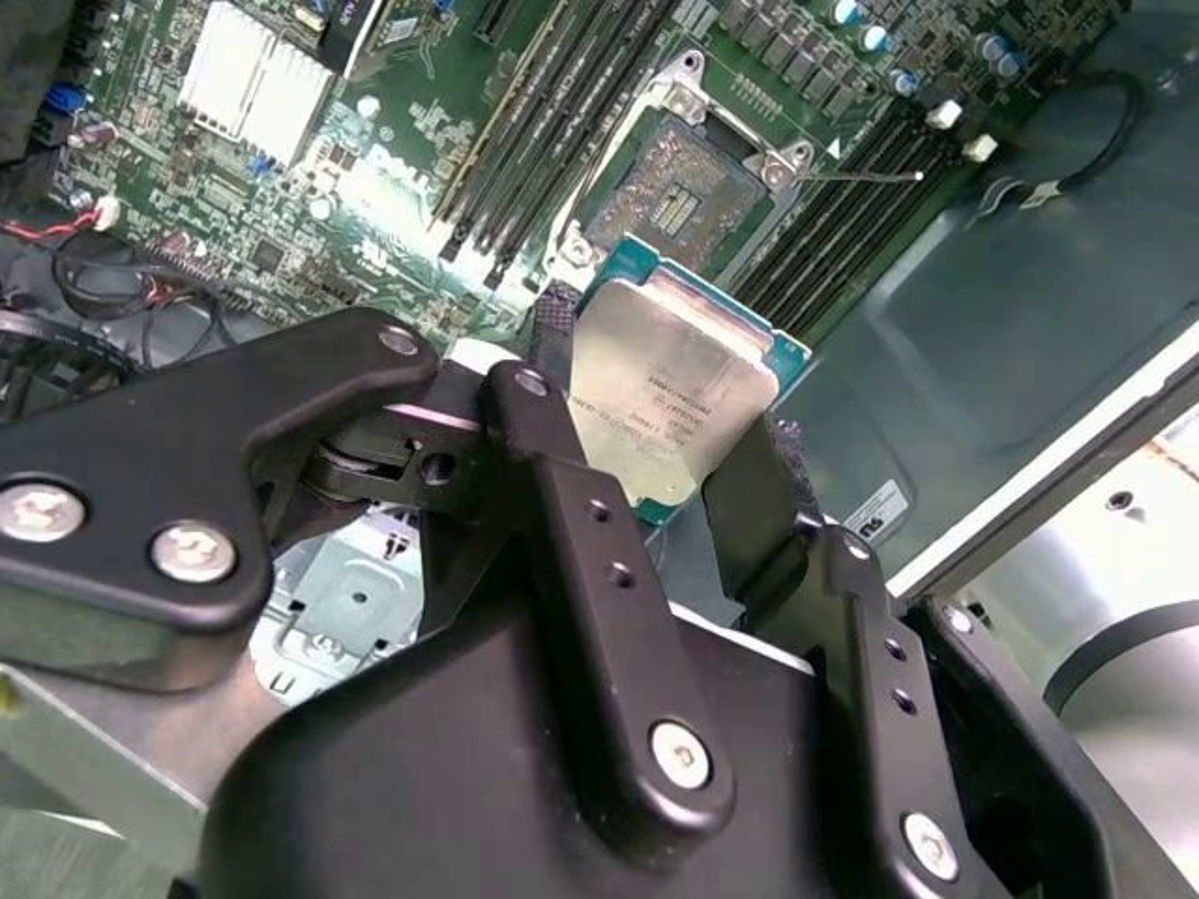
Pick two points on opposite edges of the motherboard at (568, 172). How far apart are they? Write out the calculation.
Physical size ~ 36.9 cm
Edges: (57, 172), (976, 172)
Size in pixels = 976 - 57 = 919 px
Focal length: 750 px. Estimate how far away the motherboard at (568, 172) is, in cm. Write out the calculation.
Distance = focal length * physical size / size in pixels = 750 * 36.9 / 919 = 30.1 cm
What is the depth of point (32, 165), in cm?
28.1
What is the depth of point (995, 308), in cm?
25.4
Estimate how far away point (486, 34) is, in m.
0.269
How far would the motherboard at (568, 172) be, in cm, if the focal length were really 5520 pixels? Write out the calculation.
Distance = focal length * physical size / size in pixels = 5520 * 36.9 / 919 = 221.6 cm
